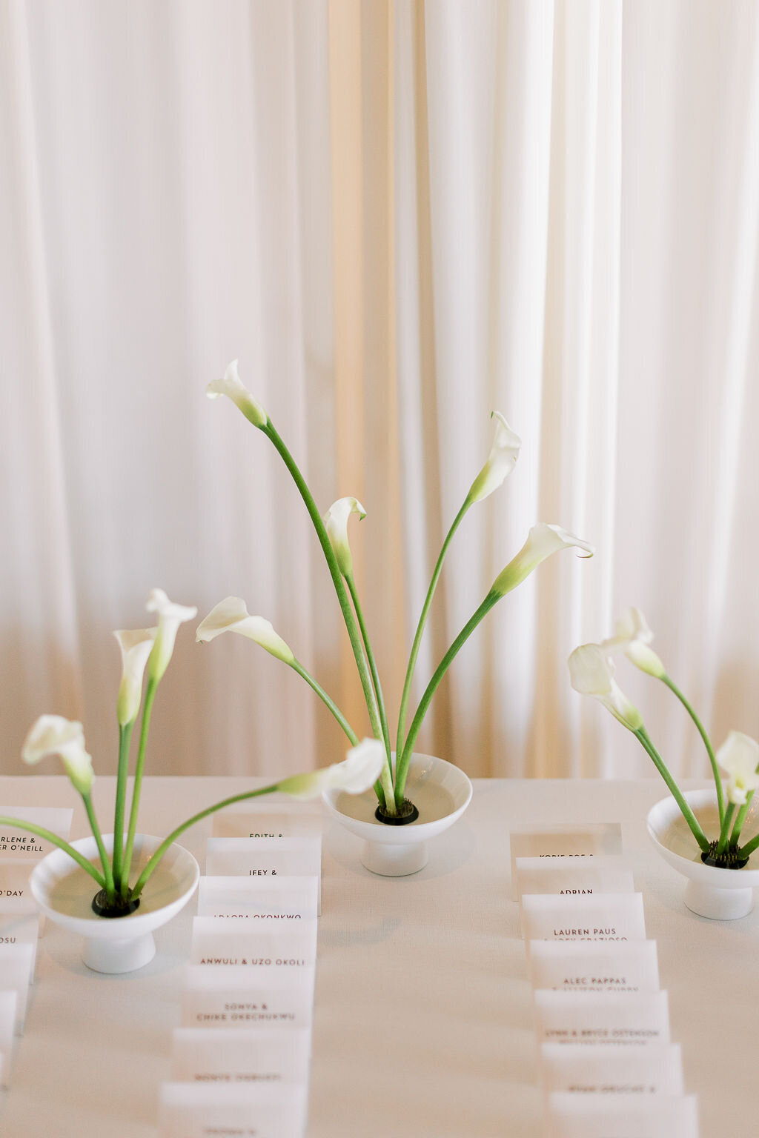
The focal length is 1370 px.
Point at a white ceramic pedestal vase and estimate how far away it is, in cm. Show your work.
Pixel: (114, 932)
Edges: (38, 904), (191, 896)
Size in the image = sqrt((191 - 38)**2 + (904 - 896)**2) = 153 px
Real size ~ 11.5 cm
Depth = focal length * real size / size in the image = 1370 * 11.5 / 153 = 103.0 cm
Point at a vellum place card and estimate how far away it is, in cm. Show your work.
Pixel: (612, 1070)
Edges: (541, 1067), (682, 1072)
Size in the image = sqrt((682 - 541)**2 + (1072 - 1067)**2) = 141 px
Real size ~ 9.6 cm
Depth = focal length * real size / size in the image = 1370 * 9.6 / 141 = 93.3 cm
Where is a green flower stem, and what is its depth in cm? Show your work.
Pixel: (333, 573)
Edges: (270, 419), (382, 736)
Size in the image = sqrt((382 - 270)**2 + (736 - 419)**2) = 336 px
Real size ~ 27.1 cm
Depth = focal length * real size / size in the image = 1370 * 27.1 / 336 = 110.5 cm
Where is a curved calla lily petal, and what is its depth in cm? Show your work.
Pixel: (340, 773)
Edges: (286, 793), (385, 757)
Size in the image = sqrt((385 - 286)**2 + (793 - 757)**2) = 105 px
Real size ~ 7.0 cm
Depth = focal length * real size / size in the image = 1370 * 7.0 / 105 = 91.3 cm
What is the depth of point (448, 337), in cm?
135.5
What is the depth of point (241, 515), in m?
1.483
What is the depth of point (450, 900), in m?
1.127
